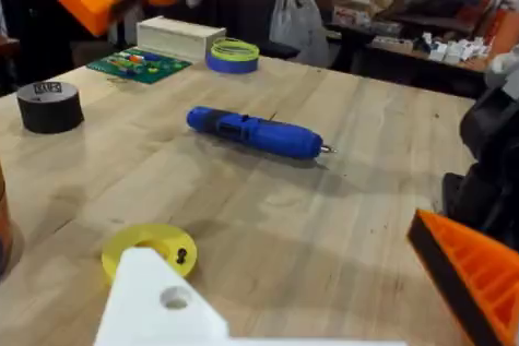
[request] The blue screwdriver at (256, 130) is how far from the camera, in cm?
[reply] 56.4 centimeters or so.
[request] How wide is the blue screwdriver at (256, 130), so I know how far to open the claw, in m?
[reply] Best guess: 0.042 meters.
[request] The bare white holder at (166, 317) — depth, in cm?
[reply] 12.3 centimeters or so.
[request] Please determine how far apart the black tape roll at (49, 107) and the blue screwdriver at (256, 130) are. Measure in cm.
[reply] approx 29.3 centimeters
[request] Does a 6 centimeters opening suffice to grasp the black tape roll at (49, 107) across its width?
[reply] no
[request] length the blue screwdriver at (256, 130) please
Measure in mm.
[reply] around 210 millimeters
